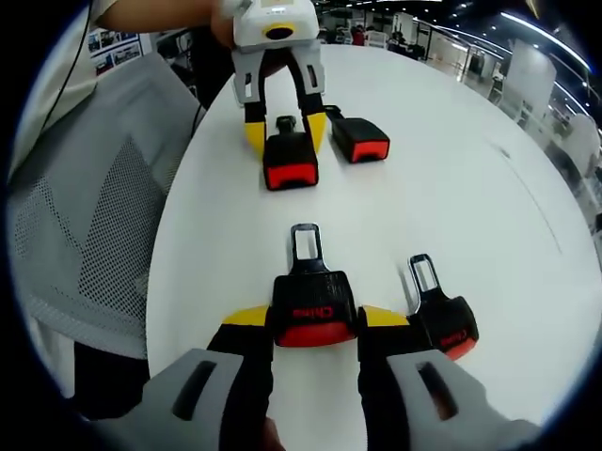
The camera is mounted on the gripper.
[request] Depth of the surface at x=182, y=114 from the viewer? Round it.
[reply] roughly 11 in
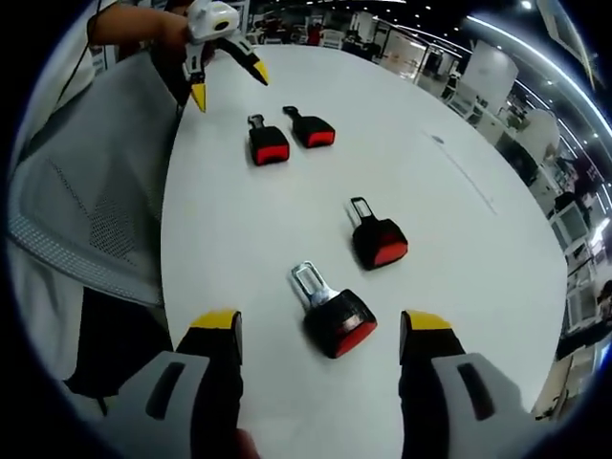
[request] Depth of the surface at x=299, y=201 from the viewer? Round it.
[reply] roughly 10 in
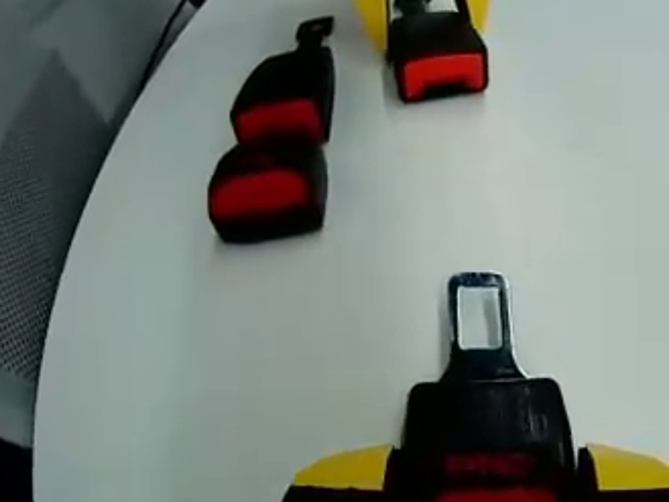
[request] Depth of the surface at x=609, y=145 from the viewer? Round it.
[reply] roughly 8 in
